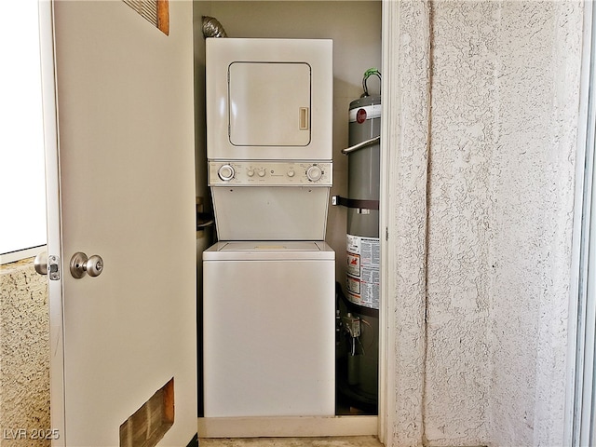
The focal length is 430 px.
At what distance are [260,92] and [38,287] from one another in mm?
1349

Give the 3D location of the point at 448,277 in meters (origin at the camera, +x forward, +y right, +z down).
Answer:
(1.83, 0.64, 0.23)

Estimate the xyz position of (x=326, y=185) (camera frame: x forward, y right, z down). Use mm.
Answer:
(2201, 144, -192)

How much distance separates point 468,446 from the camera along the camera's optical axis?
1.87m

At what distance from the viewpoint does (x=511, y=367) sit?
5.52 feet

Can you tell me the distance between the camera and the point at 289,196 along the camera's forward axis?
7.60 ft

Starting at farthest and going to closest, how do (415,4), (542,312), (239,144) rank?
(239,144) → (415,4) → (542,312)

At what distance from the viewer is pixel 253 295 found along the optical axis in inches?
76.0

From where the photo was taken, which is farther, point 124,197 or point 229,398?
point 229,398

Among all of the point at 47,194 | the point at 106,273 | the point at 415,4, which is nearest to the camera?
the point at 47,194

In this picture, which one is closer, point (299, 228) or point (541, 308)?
point (541, 308)

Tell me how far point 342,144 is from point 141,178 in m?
1.50

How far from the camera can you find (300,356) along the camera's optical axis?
76.5 inches

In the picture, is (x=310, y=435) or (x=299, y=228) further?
(x=299, y=228)

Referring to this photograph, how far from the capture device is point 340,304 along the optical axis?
8.38 ft

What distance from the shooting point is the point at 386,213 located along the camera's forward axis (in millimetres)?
1864

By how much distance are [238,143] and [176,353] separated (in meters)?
1.05

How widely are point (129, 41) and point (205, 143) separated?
1.21m

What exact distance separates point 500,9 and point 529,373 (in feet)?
4.68

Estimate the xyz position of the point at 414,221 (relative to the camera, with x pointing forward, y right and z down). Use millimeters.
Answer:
(1812, 489, -10)

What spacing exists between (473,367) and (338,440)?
679 mm

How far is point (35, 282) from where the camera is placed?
123cm

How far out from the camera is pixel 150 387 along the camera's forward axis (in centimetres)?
141
